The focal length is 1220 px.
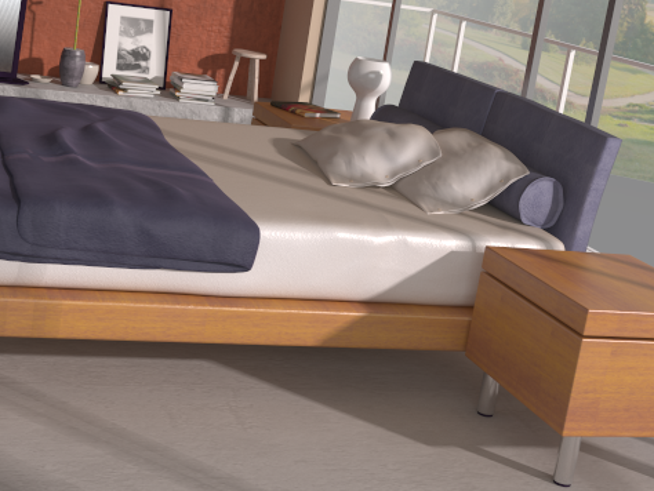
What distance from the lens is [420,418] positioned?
4040 mm

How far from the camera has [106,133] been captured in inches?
186

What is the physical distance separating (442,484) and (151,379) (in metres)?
1.01

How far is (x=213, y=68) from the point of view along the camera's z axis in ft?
27.9

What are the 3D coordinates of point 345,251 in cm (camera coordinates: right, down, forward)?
(6, 2, 400)

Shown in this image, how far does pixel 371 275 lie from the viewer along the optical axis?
13.3ft

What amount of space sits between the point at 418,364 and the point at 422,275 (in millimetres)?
537

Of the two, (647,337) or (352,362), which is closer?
(647,337)

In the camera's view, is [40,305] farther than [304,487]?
Yes

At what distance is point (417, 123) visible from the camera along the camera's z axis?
531cm

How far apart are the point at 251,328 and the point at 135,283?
1.31ft

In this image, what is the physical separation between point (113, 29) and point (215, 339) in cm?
474

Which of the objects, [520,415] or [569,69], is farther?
[569,69]

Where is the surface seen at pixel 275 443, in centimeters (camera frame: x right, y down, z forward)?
(-15, 58, 366)

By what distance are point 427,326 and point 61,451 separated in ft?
4.37

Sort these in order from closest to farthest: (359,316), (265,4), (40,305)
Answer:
1. (40,305)
2. (359,316)
3. (265,4)

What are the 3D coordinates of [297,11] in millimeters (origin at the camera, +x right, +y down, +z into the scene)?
(-203, -1598, 8283)

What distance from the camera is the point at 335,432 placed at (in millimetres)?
3816

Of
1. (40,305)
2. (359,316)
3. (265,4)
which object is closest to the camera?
(40,305)

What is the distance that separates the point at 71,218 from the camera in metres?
3.63

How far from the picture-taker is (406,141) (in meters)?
4.75

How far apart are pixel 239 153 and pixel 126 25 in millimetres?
3566

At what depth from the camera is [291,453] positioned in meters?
3.62
